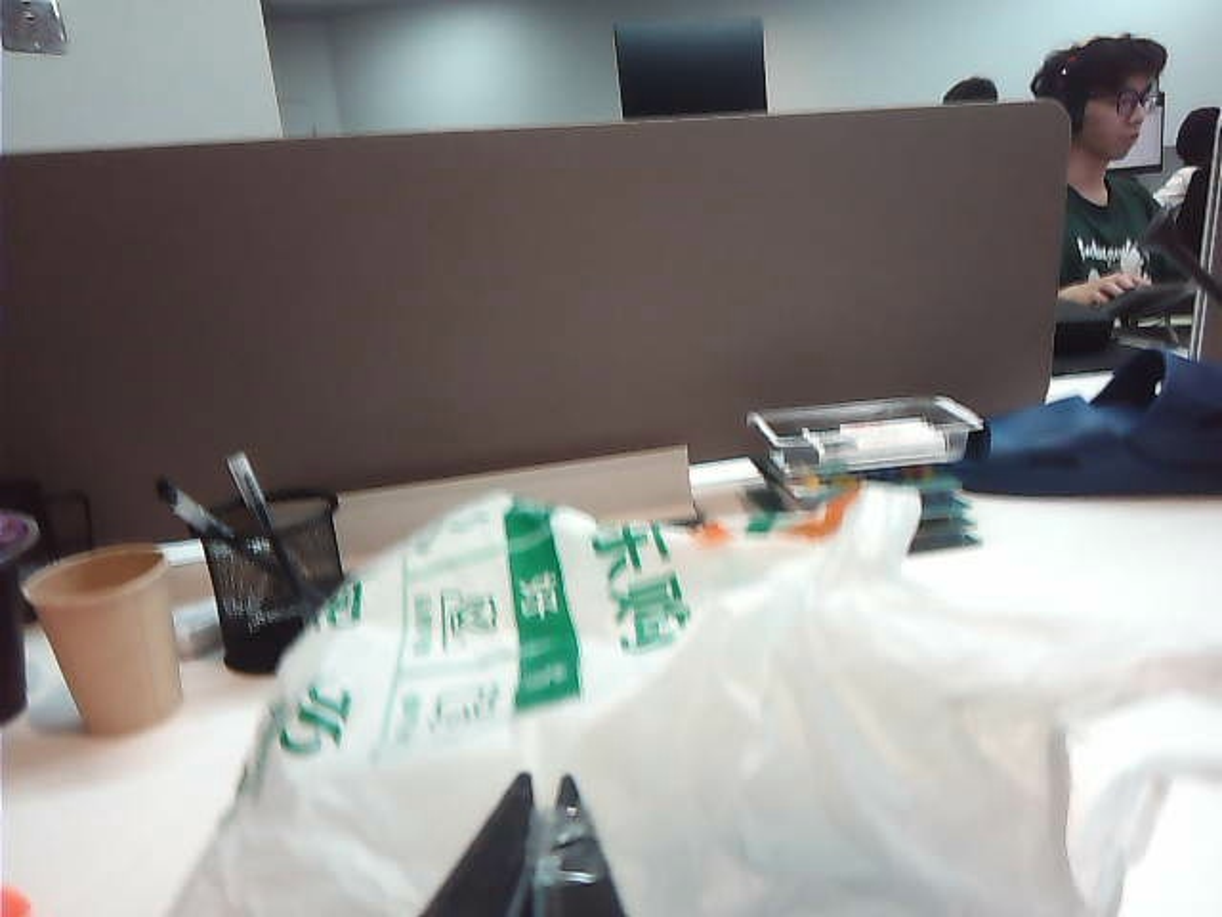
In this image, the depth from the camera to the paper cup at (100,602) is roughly 0.467 m.
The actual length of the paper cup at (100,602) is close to 0.109 m.
